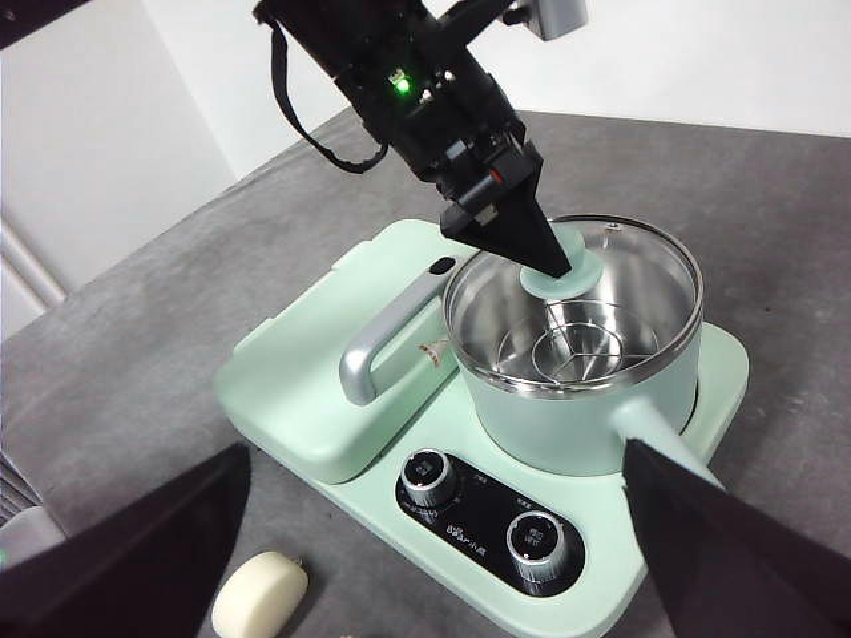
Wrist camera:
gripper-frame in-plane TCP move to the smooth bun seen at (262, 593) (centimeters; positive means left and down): [+11, +24]
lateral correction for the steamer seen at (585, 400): right
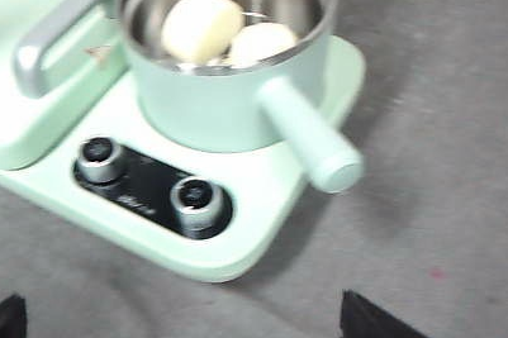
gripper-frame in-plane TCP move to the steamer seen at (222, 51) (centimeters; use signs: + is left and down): [-3, +0]
